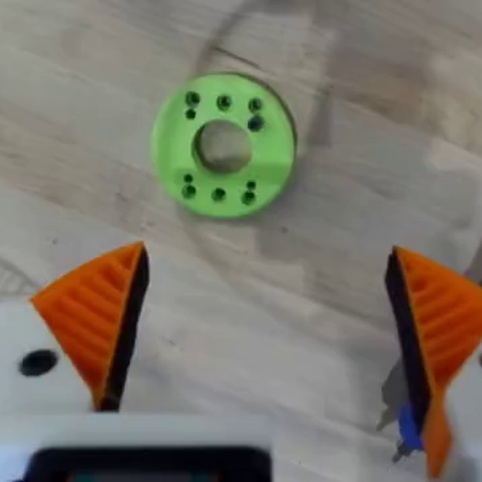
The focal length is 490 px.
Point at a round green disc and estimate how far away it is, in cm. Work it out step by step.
Location: (222, 95)
Edges: (151, 145), (295, 145)
Span in the image = 295 − 151 = 144 px
Physical span ≈ 8.9 cm
Distance from the camera = focal length × physical span / span in the image = 490 × 8.9 / 144 = 30.3 cm
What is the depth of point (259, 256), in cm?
34.5
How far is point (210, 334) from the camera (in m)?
0.37
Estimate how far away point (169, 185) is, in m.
0.31
